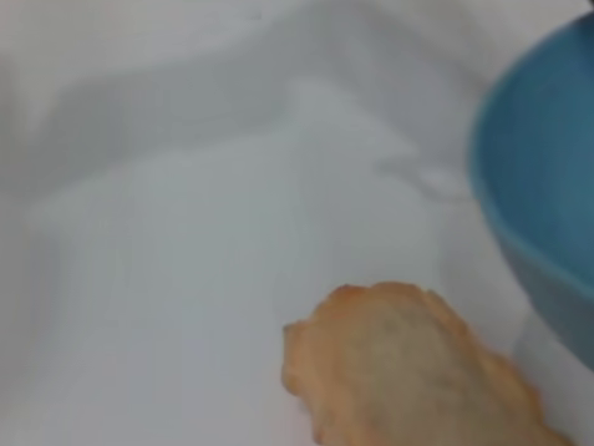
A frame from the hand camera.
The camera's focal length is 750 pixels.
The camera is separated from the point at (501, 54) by 41.4 centimetres.
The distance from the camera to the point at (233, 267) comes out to 31.5 centimetres.
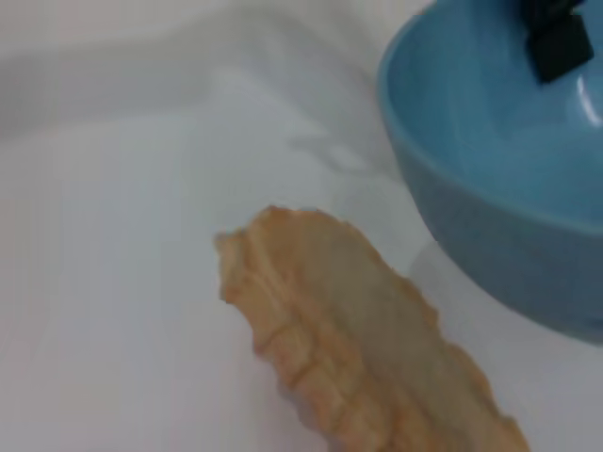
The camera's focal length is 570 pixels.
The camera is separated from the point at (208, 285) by 25.0 centimetres.
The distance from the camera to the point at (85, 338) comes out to 22.6 centimetres.
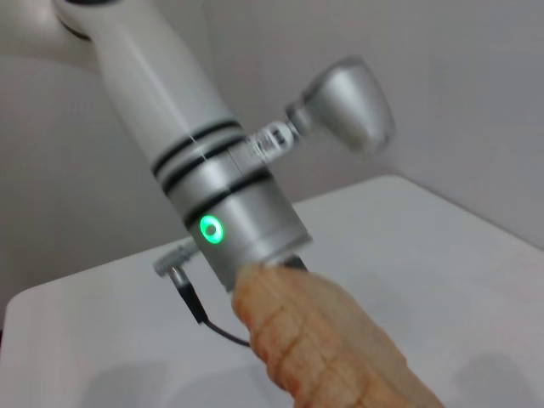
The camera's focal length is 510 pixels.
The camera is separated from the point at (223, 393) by 46.4 centimetres.
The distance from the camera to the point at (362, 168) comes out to 87.4 centimetres.
